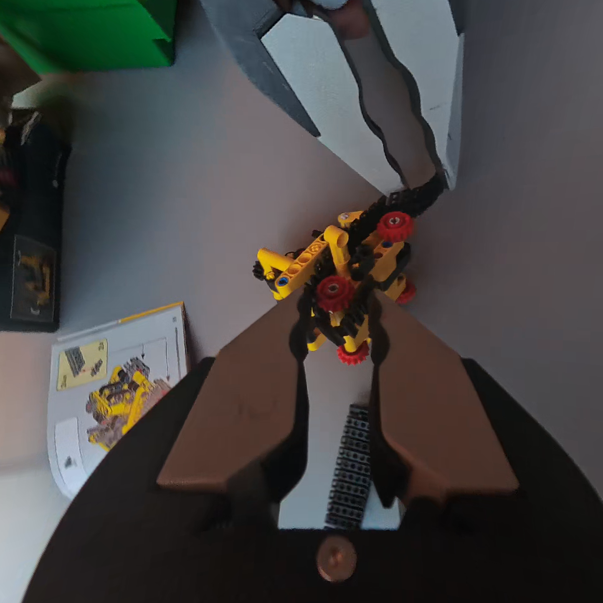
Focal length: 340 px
Input: When you look at this photo, can you tell me which of the two, the point at <133, 28> or the point at <469, 338>, is positioned farther away from the camera that took it?
Output: Measured from the camera, the farther of the point at <133, 28> and the point at <469, 338> is the point at <133, 28>.
Input: Is the point at <114, 158> in excess of 20 cm from the lens? Write 1 for yes and 0 for no.
Output: 1
Input: Determine whether the point at <319, 407> is positioned at a distance of less than 40 cm from the camera. Write 1 for yes and 0 for no.
Output: 1
Input: What is the direct line distance between the point at <114, 158> and the point at <469, 338>? Report lengths in centimeters.
Output: The direct distance between the point at <114, 158> and the point at <469, 338> works out to 28 cm.
